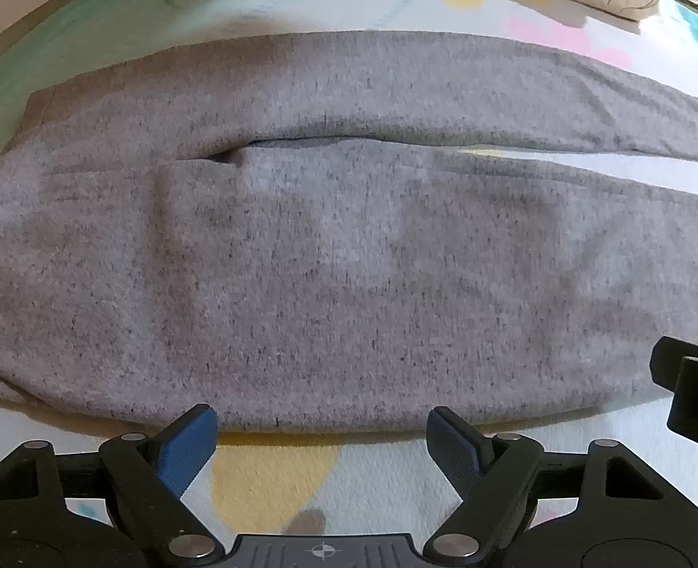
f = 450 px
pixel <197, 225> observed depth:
10.4 inches
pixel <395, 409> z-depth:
8.2 inches
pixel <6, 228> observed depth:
10.2 inches
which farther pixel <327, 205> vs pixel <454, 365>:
pixel <327, 205>
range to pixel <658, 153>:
13.0 inches
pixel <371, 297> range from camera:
9.8 inches
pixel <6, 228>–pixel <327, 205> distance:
9.6 inches
